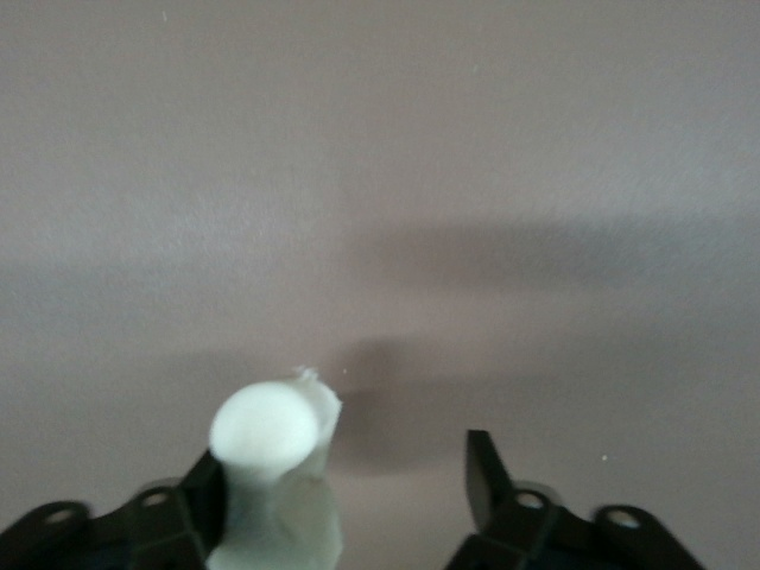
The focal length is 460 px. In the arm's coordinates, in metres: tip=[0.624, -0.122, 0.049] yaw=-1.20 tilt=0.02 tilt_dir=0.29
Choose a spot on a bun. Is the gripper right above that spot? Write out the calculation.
Bun: pixel (271, 434)
Going straight down, the gripper lands at: (362, 413)
Error right in the picture: about -0.022 m
Error up in the picture: about 0.024 m, ignoring height (the point only appears below the landing spot because of the viewpoint)
Picture right, in the arm's axes = (cos(yaw), sin(yaw)) = (cos(-1.20), sin(-1.20)) = (0.362, -0.932)
Picture up, in the arm's axes = (-sin(yaw), cos(yaw)) = (0.932, 0.362)
Move = error right * picture right + error up * picture up = -0.022 * (0.362, -0.932) + 0.024 * (0.932, 0.362) = (0.014, 0.029) m
Goal = tip + move = (0.624, -0.122) + (0.014, 0.029) = (0.638, -0.093) m
Length of the move = sqrt(0.014^2 + 0.029^2) = 0.032 m
Lined up (within 0.02 m)? 0.032 >= 0.02, so no
